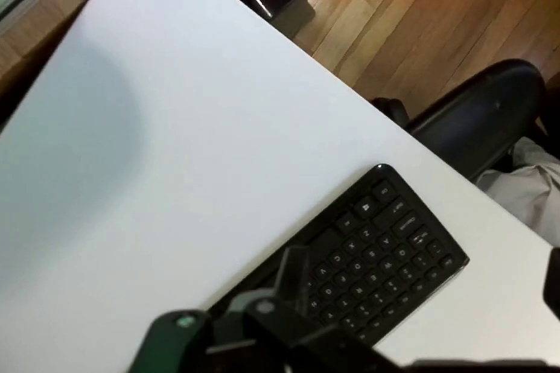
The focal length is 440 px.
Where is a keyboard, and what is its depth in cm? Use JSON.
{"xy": [384, 252], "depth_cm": 44.1}
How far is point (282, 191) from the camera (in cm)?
43.3
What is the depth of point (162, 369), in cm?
9.1
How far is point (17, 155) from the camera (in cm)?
39.9
